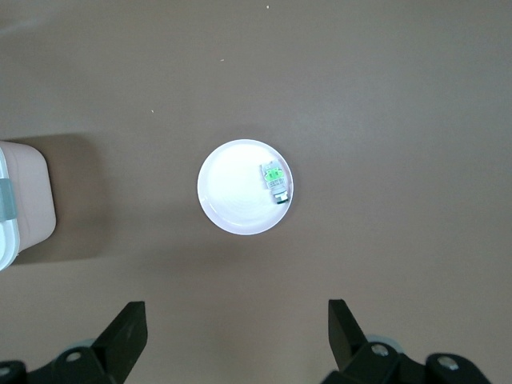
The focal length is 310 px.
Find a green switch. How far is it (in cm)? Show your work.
Location: (276, 181)
Endpoints: (269, 162), (284, 202)
Span in pixels = √((284 − 269)² + (202 − 162)²) = 43 px
Actual span ≈ 8.1 cm
Depth = focal length × actual span ÷ span in pixels = 310 × 8.1 ÷ 43 = 58.4 cm
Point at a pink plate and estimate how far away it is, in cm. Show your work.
Location: (233, 196)
Endpoints: (197, 187), (293, 187)
Span in pixels = 293 − 197 = 96 px
Actual span ≈ 18.5 cm
Depth = focal length × actual span ÷ span in pixels = 310 × 18.5 ÷ 96 = 59.7 cm
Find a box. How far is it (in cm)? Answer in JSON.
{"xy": [23, 201], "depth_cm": 52.5}
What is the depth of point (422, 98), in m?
0.58
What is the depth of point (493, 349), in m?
0.63
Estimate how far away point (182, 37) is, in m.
0.59
